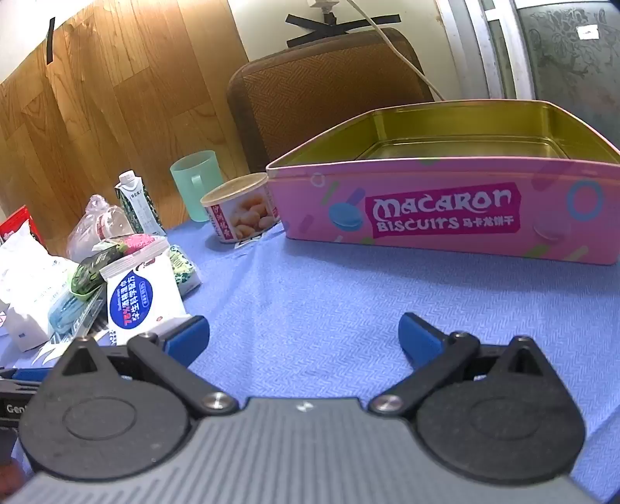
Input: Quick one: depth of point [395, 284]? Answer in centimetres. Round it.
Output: 18
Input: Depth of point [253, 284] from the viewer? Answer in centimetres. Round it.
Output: 23
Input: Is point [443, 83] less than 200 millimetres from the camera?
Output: no
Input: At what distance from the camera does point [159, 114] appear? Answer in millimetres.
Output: 464
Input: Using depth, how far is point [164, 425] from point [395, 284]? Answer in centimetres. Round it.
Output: 16
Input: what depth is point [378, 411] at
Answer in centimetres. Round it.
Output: 5
